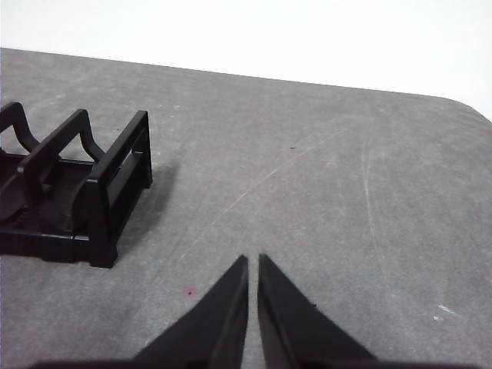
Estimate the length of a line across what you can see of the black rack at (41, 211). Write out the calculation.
Real span ~ 12.8 cm
Opposite edges: (68, 261), (78, 110)
Apparent span = sqrt((78 - 68)**2 + (261 - 110)**2) = 151 px
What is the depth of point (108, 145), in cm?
40.9
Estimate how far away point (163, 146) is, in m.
0.42
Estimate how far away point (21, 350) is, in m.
0.20
